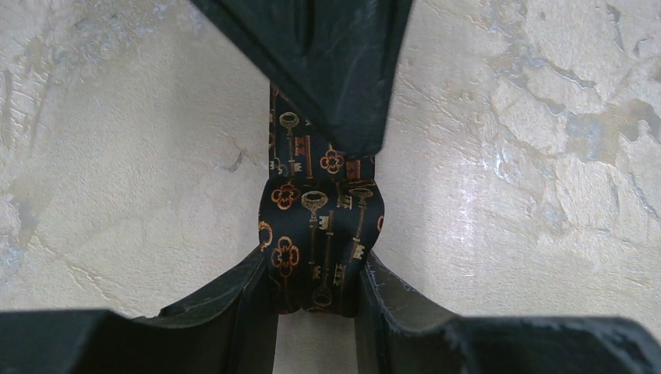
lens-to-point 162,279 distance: 6 inches
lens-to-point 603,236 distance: 6 inches
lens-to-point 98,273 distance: 6 inches
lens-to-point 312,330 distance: 6 inches
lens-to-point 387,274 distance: 4 inches
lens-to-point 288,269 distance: 5 inches
